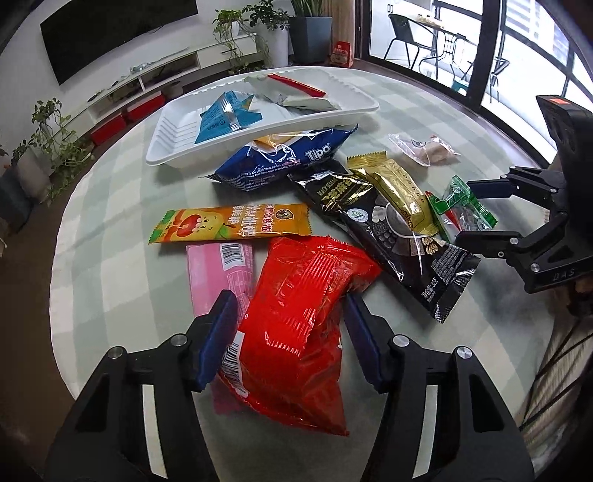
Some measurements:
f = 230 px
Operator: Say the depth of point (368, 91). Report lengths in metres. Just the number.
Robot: 0.321
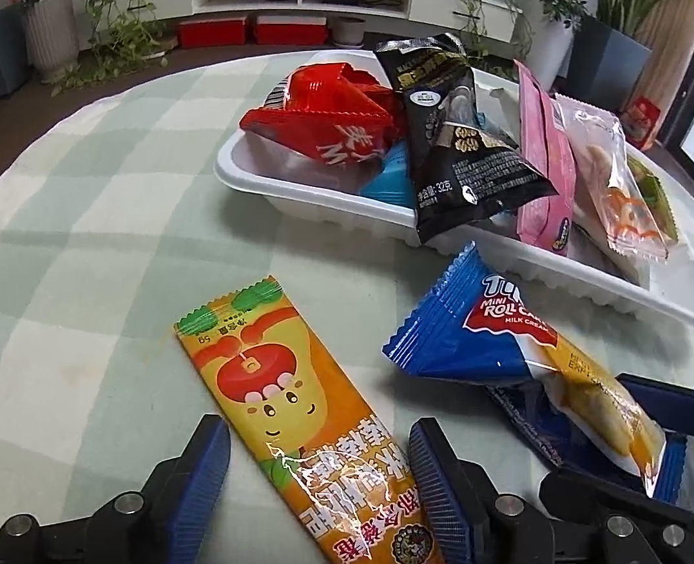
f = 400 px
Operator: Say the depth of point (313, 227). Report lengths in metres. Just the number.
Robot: 0.185
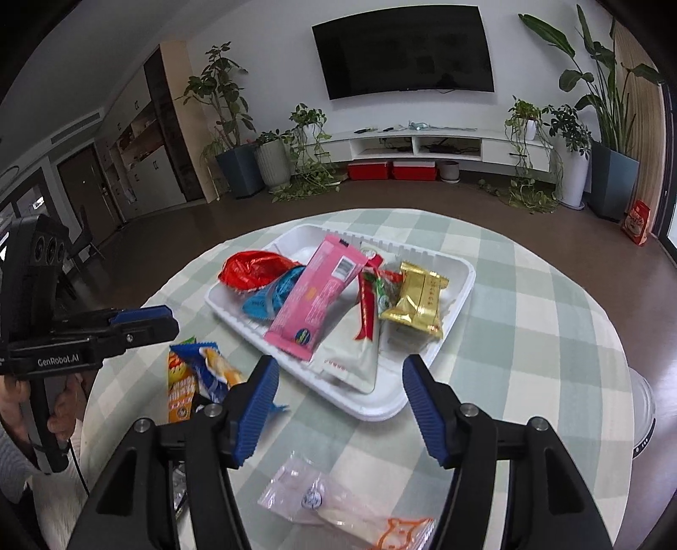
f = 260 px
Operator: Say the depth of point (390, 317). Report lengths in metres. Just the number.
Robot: 0.191
